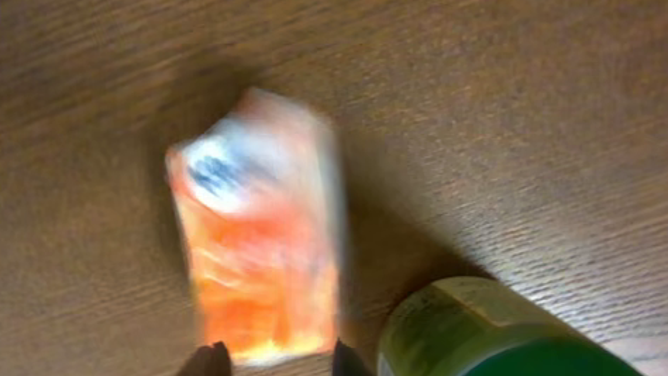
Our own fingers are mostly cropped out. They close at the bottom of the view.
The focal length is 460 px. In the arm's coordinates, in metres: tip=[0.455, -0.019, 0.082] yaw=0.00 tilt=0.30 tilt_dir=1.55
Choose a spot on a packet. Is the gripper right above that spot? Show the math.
Packet: at (254, 180)
Going straight down, the gripper lands at: (267, 290)
Error right in the picture ~ -0.004 m
Error up in the picture ~ 0.036 m
Picture right, in the arm's axes = (cos(yaw), sin(yaw)) = (cos(0.00), sin(0.00)) = (1.000, 0.000)
Picture up, in the arm's axes = (-sin(yaw), cos(yaw)) = (0.000, 1.000)
Move = error right * picture right + error up * picture up = -0.004 * (1.000, 0.000) + 0.036 * (0.000, 1.000) = (-0.004, 0.036) m
Goal = tip + move = (0.455, -0.019) + (-0.004, 0.036) = (0.451, 0.017) m
Length of the move = sqrt((-0.004)**2 + 0.036**2) = 0.036 m
Lined up (within 0.02 m)? 0.036 >= 0.02, so no
